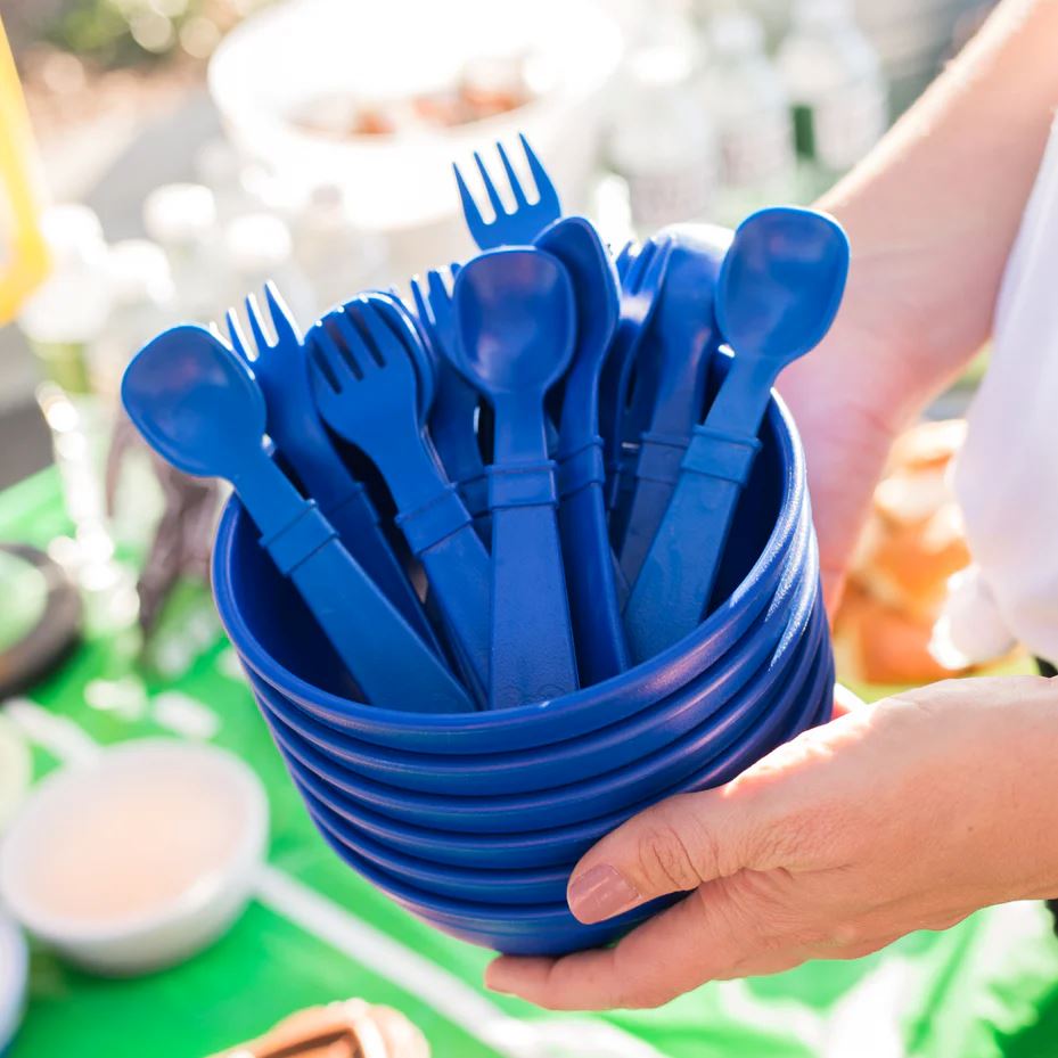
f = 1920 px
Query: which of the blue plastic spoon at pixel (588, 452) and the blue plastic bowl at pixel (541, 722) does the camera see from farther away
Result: The blue plastic spoon.
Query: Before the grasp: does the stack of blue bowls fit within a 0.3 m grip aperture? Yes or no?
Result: Yes.
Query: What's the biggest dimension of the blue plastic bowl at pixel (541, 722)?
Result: About 0.126 m.
